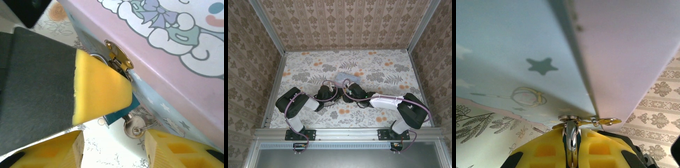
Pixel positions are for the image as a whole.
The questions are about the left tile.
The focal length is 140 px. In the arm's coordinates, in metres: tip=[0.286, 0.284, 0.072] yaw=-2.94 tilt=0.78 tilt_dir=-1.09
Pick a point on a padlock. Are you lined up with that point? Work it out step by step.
Padlock: at (116, 117)
Spot straight below the gripper: (128, 132)
Gap right in the picture ≈ 0.003 m
Gap up in the picture ≈ 0.012 m
Picture right, in the arm's axes = (cos(yaw), sin(yaw)) = (cos(-2.94), sin(-2.94)) = (-0.980, -0.200)
Picture up, in the arm's axes = (-sin(yaw), cos(yaw)) = (0.200, -0.980)
Move = gap right × picture right + gap up × picture up = 0.003 × (-0.980, -0.200) + 0.012 × (0.200, -0.980) = (-0.001, -0.012) m
Target = tip + move = (0.286, 0.284) + (-0.001, -0.012) = (0.285, 0.272) m
Distance to move = √((-0.001)² + (-0.012)²) = 0.012 m
Lined up (within 0.02 m)? 0.012 < 0.02, so yes
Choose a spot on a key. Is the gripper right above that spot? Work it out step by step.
Key: at (133, 127)
Spot straight below the gripper: (128, 132)
Gap right in the picture ≈ 0.005 m
Gap up in the picture ≈ 0.005 m
Picture right, in the arm's axes = (cos(yaw), sin(yaw)) = (cos(-2.94), sin(-2.94)) = (-0.980, -0.200)
Picture up, in the arm's axes = (-sin(yaw), cos(yaw)) = (0.200, -0.980)
Move = gap right × picture right + gap up × picture up = 0.005 × (-0.980, -0.200) + 0.005 × (0.200, -0.980) = (-0.004, -0.006) m
Target = tip + move = (0.286, 0.284) + (-0.004, -0.006) = (0.282, 0.278) m
Distance to move = √((-0.004)² + (-0.006)²) = 0.007 m
Lined up (within 0.02 m)? 0.007 < 0.02, so yes
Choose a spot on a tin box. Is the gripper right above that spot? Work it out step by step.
Tin box: at (182, 70)
Spot straight below the gripper: (128, 132)
Gap right in the picture ≈ 0.040 m
Gap up in the picture ≈ 0.030 m
Picture right, in the arm's axes = (cos(yaw), sin(yaw)) = (cos(-2.94), sin(-2.94)) = (-0.980, -0.200)
Picture up, in the arm's axes = (-sin(yaw), cos(yaw)) = (0.200, -0.980)
Move = gap right × picture right + gap up × picture up = 0.040 × (-0.980, -0.200) + 0.030 × (0.200, -0.980) = (-0.033, -0.037) m
Target = tip + move = (0.286, 0.284) + (-0.033, -0.037) = (0.253, 0.247) m
Distance to move = √((-0.033)² + (-0.037)²) = 0.050 m
Lined up (within 0.02 m)? 0.050 ≥ 0.02, so no
